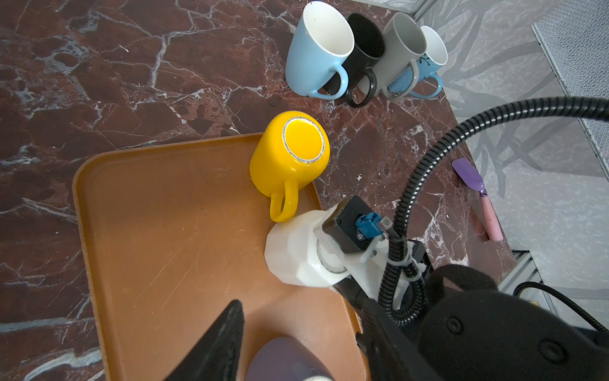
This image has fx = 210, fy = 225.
L/R of the white mug @ x=289, y=251 w.r.t. gripper: left
TCP to the white mug @ x=289, y=251 along tool axis (meters): 0.11
the orange tray @ x=165, y=214 offset from the fingertips along pointing direction (meters): 0.15
the orange tray @ x=165, y=214 horizontal side vs hand: left
